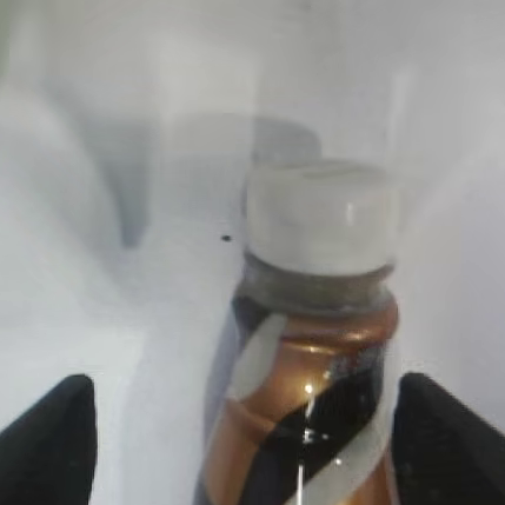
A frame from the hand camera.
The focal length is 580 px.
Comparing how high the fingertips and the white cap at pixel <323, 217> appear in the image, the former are lower.
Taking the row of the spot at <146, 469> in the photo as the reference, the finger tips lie above it.
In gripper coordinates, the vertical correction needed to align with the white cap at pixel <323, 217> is 4.1 cm up.
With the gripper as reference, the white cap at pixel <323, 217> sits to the right.
